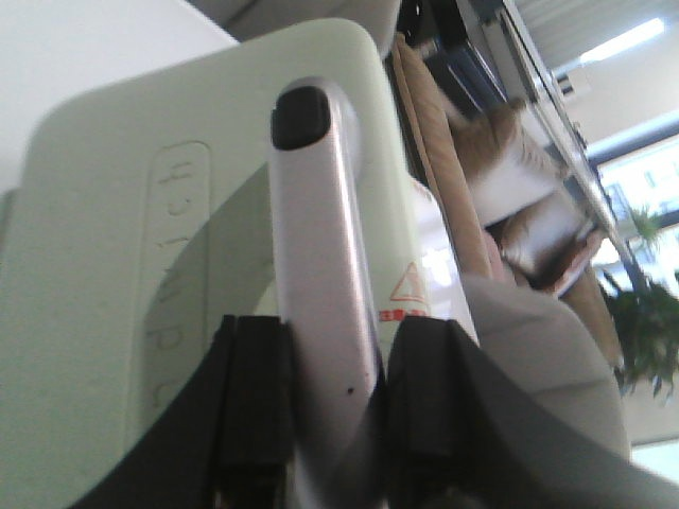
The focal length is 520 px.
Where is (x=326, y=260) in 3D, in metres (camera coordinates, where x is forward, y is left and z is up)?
(0.108, 0.003, -0.006)

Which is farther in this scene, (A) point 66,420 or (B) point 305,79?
(A) point 66,420

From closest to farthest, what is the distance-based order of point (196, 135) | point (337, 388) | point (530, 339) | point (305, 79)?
point (337, 388), point (305, 79), point (196, 135), point (530, 339)

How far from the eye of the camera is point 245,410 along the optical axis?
0.282 feet

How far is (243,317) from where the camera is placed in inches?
4.19

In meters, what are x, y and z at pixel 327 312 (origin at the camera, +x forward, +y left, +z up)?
(0.104, 0.003, -0.016)

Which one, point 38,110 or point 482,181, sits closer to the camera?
point 38,110

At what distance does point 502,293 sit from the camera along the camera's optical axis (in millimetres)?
1000

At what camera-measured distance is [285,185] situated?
4.54 inches

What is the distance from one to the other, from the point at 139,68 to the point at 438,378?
1.442ft

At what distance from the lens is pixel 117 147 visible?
7.65 inches

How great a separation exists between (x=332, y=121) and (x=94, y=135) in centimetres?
12.0

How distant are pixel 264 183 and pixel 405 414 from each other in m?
0.096

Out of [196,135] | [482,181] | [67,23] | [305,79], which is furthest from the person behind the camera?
[482,181]

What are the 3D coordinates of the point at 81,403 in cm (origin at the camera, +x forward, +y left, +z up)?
(17.3, 8.6, -5.7)

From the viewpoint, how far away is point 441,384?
0.092 meters

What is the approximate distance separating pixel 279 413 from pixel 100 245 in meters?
0.125

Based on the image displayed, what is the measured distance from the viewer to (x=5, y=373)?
18.4 centimetres

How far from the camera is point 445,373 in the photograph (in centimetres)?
9.5

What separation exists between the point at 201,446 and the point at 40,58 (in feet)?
1.257

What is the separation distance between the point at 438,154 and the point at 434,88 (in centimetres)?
27.1

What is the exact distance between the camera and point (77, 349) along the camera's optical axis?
0.588 feet

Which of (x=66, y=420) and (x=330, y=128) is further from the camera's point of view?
(x=66, y=420)
